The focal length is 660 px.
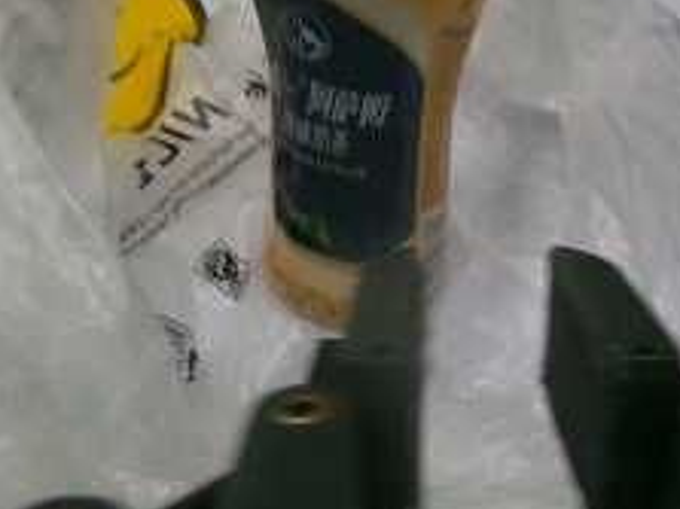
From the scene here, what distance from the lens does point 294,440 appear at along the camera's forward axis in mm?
68

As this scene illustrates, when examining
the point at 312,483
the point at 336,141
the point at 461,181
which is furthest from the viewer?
the point at 461,181

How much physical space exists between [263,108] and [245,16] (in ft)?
0.177

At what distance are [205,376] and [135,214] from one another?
0.074m

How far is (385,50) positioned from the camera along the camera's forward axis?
15.2 cm

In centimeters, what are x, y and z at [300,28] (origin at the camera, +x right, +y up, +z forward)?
(-0.9, 5.1, 15.3)

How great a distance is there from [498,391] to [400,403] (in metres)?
0.132

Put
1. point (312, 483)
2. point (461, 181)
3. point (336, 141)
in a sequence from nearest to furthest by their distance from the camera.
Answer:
point (312, 483) < point (336, 141) < point (461, 181)

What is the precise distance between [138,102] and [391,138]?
134 mm

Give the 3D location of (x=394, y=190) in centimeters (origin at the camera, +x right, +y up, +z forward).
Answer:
(1.5, 1.7, 18.1)

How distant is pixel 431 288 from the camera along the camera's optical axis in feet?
0.706

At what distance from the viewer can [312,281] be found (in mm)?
203

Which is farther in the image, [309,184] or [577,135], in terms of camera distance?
[577,135]

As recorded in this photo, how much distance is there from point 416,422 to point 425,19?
0.103 metres

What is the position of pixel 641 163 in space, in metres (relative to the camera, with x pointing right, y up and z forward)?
(0.134, 0.041, 0.280)

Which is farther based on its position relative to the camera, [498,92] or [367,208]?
[498,92]

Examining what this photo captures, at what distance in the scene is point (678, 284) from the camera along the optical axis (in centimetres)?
23.0

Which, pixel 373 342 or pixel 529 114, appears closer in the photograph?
pixel 373 342

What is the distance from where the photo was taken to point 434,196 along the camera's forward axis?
19.4 centimetres

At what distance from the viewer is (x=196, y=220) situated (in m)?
0.245

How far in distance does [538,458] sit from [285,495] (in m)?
0.142

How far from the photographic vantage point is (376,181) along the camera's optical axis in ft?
0.581

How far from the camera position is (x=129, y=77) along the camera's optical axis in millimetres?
269
